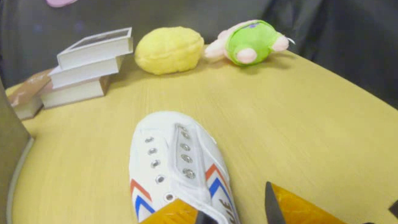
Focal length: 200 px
the wooden table seen at (323,128) z distance from camera: 251 mm
the yellow plush seen at (169,50) z distance from camera: 424 mm
the green-and-pink plush seen at (250,42) z distance from camera: 421 mm
the point at (313,168) z distance from camera: 194 mm
the point at (172,94) z distance from camera: 381 mm
